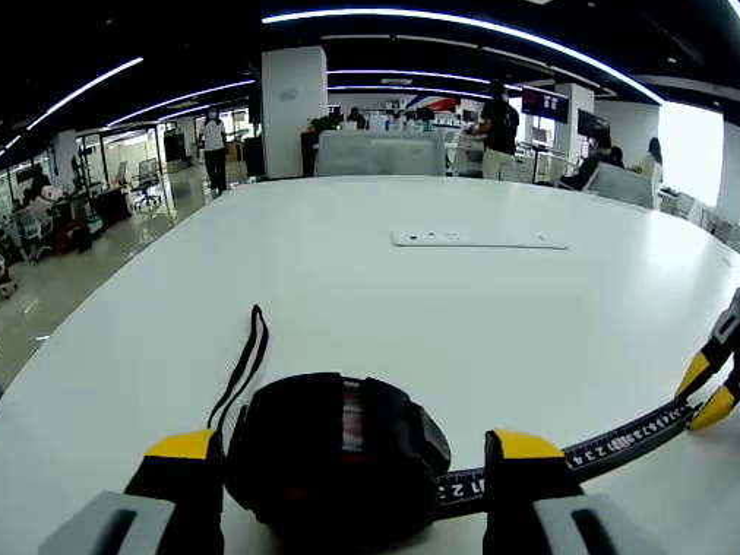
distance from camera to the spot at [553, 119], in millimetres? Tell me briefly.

The spot at [553, 119] appears at a camera distance of 2767 millimetres.

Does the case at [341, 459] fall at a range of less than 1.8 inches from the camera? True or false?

False

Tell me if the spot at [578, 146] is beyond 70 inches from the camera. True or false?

True

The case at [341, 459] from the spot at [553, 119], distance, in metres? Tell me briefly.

The estimated distance from the spot at [553, 119] to the case at [341, 459] is 3.93 metres.

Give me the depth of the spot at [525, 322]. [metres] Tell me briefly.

The camera sees the spot at [525, 322] at a depth of 0.27 metres.

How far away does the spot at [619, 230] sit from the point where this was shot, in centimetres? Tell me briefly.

The estimated depth of the spot at [619, 230] from the camera is 58 centimetres.

